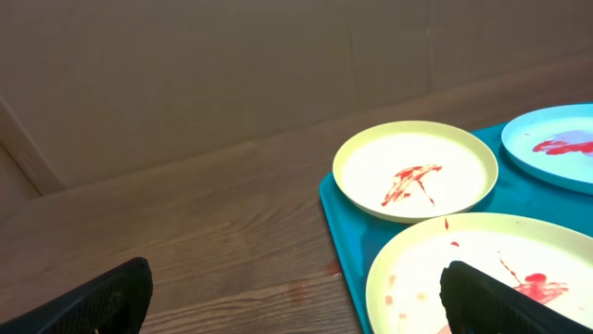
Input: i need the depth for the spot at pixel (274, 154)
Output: 543 mm
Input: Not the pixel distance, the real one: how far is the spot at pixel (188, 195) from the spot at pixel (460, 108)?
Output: 489 mm
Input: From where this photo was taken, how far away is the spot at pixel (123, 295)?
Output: 81 mm
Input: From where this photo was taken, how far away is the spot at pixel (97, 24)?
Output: 512 mm
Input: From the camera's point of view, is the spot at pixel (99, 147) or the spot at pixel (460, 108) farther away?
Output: The spot at pixel (99, 147)
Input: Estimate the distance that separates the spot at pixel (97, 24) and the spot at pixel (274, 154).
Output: 376 mm
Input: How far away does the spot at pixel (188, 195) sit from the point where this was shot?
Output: 493 mm
